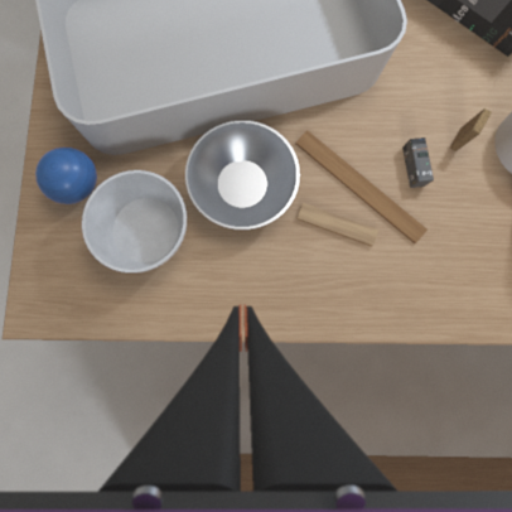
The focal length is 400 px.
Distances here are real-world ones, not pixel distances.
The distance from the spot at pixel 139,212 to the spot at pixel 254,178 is 14 cm.
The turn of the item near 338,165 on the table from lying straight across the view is 42°.
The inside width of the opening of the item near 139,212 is 10 cm.
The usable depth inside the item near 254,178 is 4 cm.
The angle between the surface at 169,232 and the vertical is 89°.
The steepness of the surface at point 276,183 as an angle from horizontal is 43°.
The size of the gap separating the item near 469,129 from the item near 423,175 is 4 cm.
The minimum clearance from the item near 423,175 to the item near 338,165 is 3 cm.
